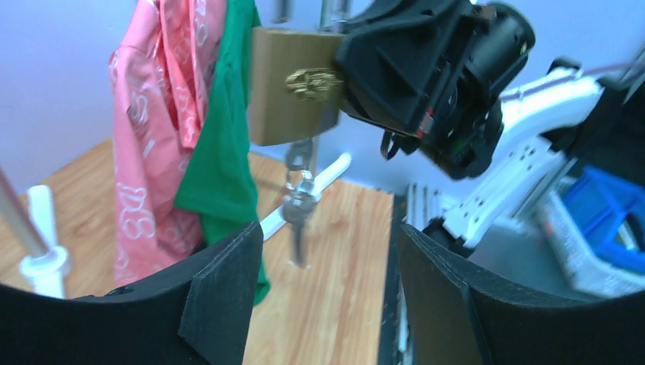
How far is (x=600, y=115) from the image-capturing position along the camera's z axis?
40.7 cm

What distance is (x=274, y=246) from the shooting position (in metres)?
0.634

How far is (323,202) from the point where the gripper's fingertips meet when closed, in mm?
611

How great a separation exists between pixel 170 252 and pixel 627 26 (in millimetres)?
857

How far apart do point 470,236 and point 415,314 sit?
450 mm

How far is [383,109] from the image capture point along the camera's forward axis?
0.185m

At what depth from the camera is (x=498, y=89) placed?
0.280 metres

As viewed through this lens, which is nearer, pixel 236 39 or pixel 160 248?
pixel 236 39

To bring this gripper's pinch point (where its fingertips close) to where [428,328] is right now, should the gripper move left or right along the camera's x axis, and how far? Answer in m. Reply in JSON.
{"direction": "right", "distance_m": 0.031}

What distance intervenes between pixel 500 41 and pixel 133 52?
0.325m

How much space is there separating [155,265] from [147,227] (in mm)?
65

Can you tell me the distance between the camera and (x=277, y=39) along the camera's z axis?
122 mm

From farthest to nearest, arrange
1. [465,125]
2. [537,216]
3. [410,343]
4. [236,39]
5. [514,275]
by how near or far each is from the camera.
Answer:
[537,216] > [514,275] > [410,343] > [236,39] > [465,125]

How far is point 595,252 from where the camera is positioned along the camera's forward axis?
700mm

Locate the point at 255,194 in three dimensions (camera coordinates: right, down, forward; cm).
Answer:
(-9.2, 1.1, 41.6)

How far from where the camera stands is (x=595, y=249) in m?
0.698

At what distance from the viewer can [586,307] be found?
42 mm

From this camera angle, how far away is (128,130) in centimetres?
31.2

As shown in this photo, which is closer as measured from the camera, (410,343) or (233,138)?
(233,138)

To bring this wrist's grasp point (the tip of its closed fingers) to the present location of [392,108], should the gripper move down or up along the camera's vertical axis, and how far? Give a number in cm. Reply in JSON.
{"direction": "up", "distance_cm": 6.4}

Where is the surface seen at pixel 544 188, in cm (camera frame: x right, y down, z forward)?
(53.9, 0.6, 80.9)

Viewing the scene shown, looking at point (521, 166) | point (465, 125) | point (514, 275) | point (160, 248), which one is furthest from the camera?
point (514, 275)

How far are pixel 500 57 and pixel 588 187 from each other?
2.392 feet

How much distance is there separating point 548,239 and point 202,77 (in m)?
0.856

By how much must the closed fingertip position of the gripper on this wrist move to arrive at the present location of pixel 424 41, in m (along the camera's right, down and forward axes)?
(0.058, -0.105, 0.046)

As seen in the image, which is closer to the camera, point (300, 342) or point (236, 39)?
point (236, 39)

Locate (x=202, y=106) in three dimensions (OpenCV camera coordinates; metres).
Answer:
(-0.150, -0.094, 0.391)
